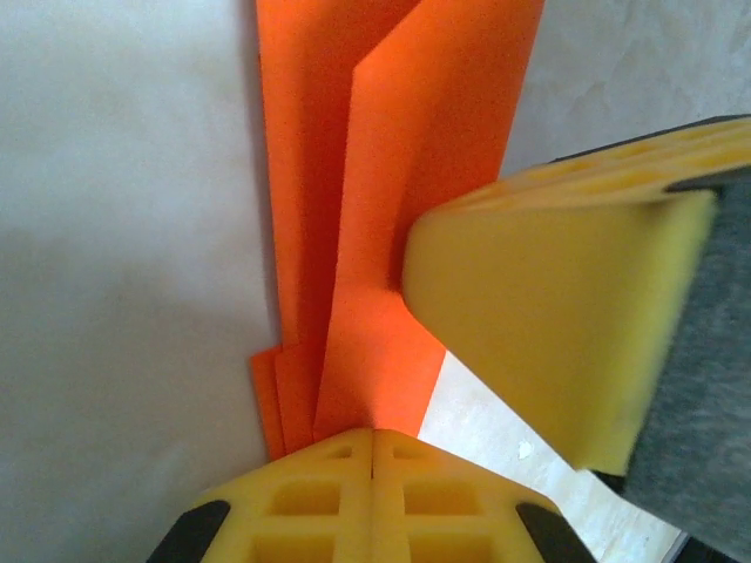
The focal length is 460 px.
which direction should the robot hand go, and how much, to face the orange paper at (353, 233) straight on
Answer: 3 mm left / 48 mm up
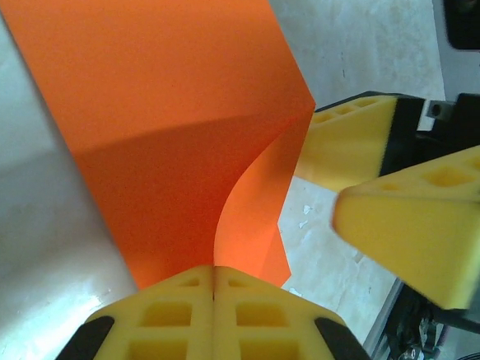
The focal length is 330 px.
which direction should the robot hand go, and how much, to face the sheet at (151, 89) straight on
Answer: 24 mm left / 43 mm up
